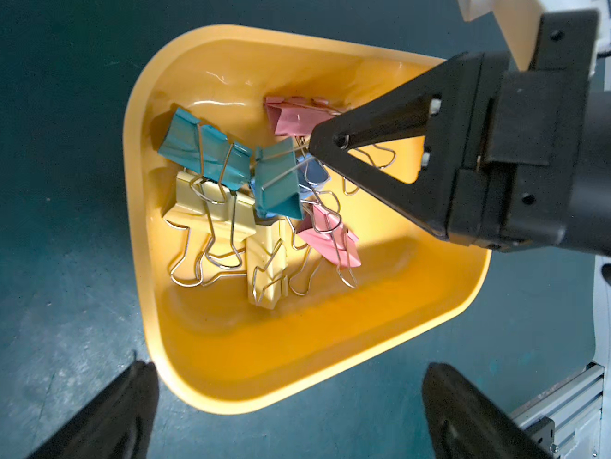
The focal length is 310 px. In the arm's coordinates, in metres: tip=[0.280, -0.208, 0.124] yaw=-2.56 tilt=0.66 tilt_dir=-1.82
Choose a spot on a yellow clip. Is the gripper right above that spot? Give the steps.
Yellow clip: pixel (266, 249)
Spot straight below the gripper: (202, 287)
Gap right in the image: about 0.036 m
Gap up in the image: about 0.022 m
Image right, in the arm's axes = (cos(yaw), sin(yaw)) = (cos(-2.56), sin(-2.56)) = (-0.836, -0.549)
Image up, in the arm's axes = (-sin(yaw), cos(yaw)) = (0.549, -0.836)
Move = gap right * image right + gap up * image up = 0.036 * (-0.836, -0.549) + 0.022 * (0.549, -0.836) = (-0.018, -0.038) m
New position = tip + move = (0.280, -0.208) + (-0.018, -0.038) = (0.262, -0.246) m
Distance to move = sqrt((-0.018)^2 + (-0.038)^2) = 0.042 m
Lined up (within 0.02 m)? 0.042 >= 0.02, so no
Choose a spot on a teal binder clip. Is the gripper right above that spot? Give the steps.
Teal binder clip: pixel (195, 145)
Spot straight below the gripper: (202, 287)
Gap right in the image: about -0.006 m
Gap up in the image: about 0.080 m
Image right, in the arm's axes = (cos(yaw), sin(yaw)) = (cos(-2.56), sin(-2.56)) = (-0.836, -0.549)
Image up, in the arm's axes = (-sin(yaw), cos(yaw)) = (0.549, -0.836)
Move = gap right * image right + gap up * image up = -0.006 * (-0.836, -0.549) + 0.080 * (0.549, -0.836) = (0.049, -0.064) m
New position = tip + move = (0.280, -0.208) + (0.049, -0.064) = (0.329, -0.272) m
Distance to move = sqrt(0.049^2 + (-0.064)^2) = 0.081 m
Lined up (within 0.02 m)? 0.081 >= 0.02, so no
